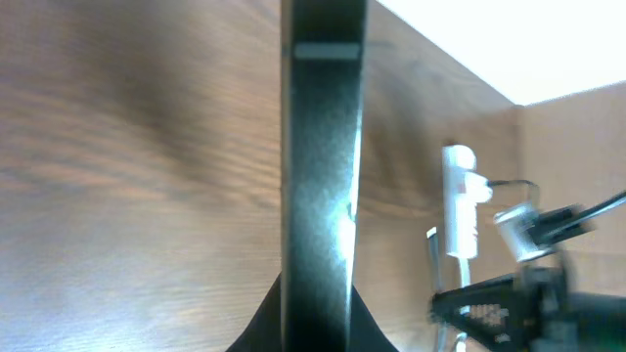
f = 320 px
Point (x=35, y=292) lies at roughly 22.1 centimetres from the camera.
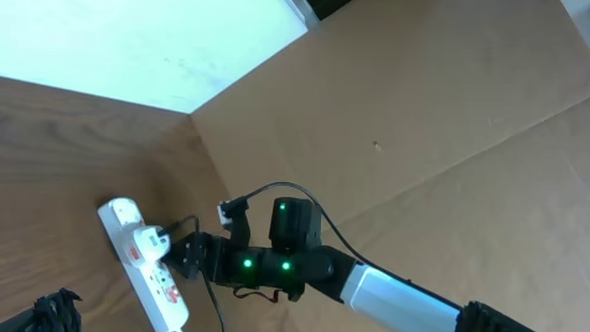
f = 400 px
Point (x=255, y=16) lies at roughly 73.7 centimetres from the camera.
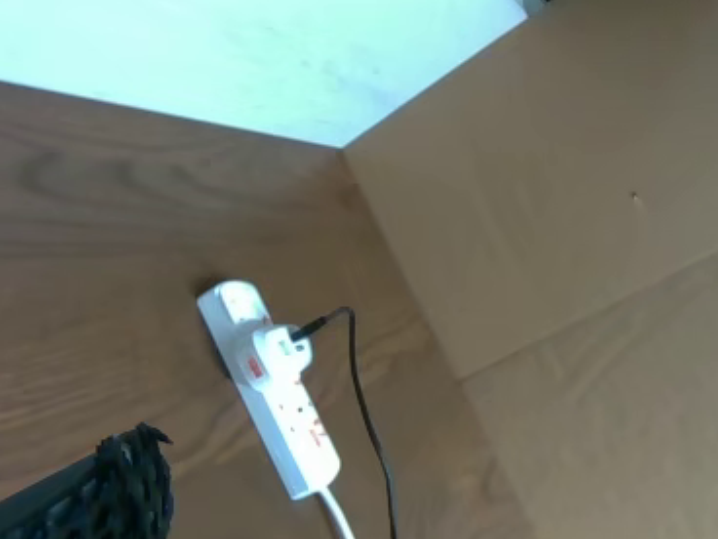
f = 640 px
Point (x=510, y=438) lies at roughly 91.7 centimetres from the camera.
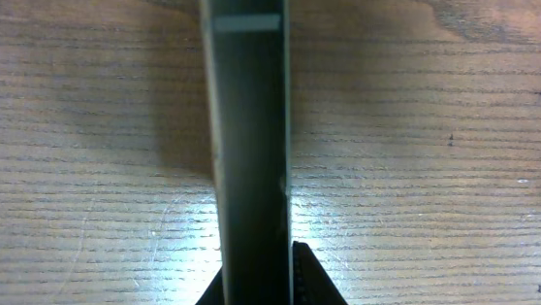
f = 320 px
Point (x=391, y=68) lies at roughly 11.1 centimetres from the camera.
